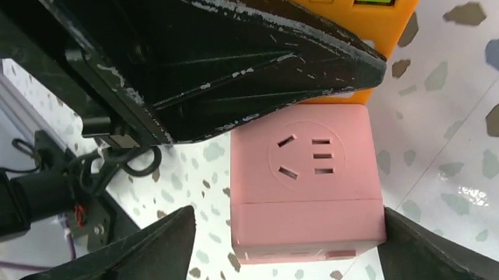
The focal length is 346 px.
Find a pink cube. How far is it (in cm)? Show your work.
Location: (306, 182)
Opposite edges: (231, 186), (379, 178)
Size in pixels = √((379 - 231)² + (186 - 178)²) = 148 px
Physical size ≈ 5.8 cm
Depth = focal length · physical size / size in pixels = 346 · 5.8 / 148 = 13.6 cm
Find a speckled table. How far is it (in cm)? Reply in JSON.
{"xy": [490, 116], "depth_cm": 17.8}
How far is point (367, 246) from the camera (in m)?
0.137
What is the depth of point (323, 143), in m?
0.138
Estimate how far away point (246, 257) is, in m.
0.140
